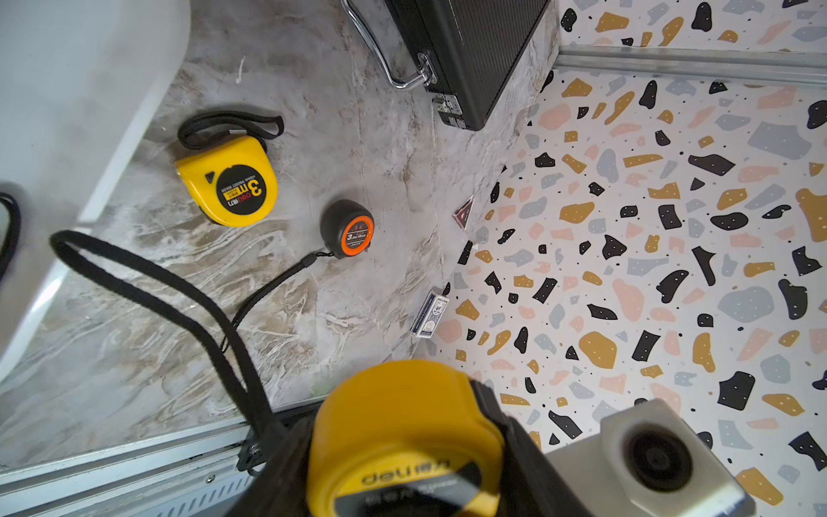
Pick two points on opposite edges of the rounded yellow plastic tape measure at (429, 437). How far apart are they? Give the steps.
Physical size: about 5.0 cm
Edge pixels: (312, 439), (502, 437)
Size in the image = sqrt((502 - 312)^2 + (439 - 437)^2) = 190 px
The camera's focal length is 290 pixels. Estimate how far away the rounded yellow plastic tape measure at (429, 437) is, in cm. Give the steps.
Distance = focal length * physical size / size in the image = 290 * 5.0 / 190 = 7.6 cm
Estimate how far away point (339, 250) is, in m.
0.306
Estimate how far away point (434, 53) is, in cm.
28.0
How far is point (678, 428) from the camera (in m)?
0.114
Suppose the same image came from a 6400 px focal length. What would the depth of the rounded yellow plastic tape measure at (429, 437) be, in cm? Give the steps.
Distance = focal length * physical size / size in the image = 6400 * 5.0 / 190 = 168.4 cm
